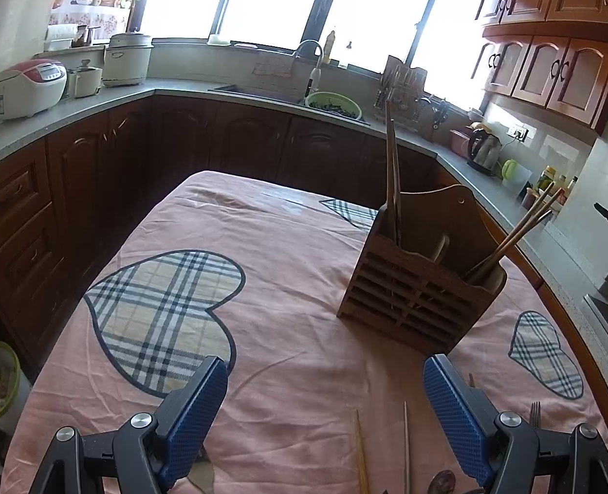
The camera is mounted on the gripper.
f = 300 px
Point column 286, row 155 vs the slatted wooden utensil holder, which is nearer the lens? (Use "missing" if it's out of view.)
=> The slatted wooden utensil holder.
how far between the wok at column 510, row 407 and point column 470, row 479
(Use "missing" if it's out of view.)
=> missing
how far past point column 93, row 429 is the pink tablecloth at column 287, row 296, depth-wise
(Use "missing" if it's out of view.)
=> Estimated 19.8 centimetres.
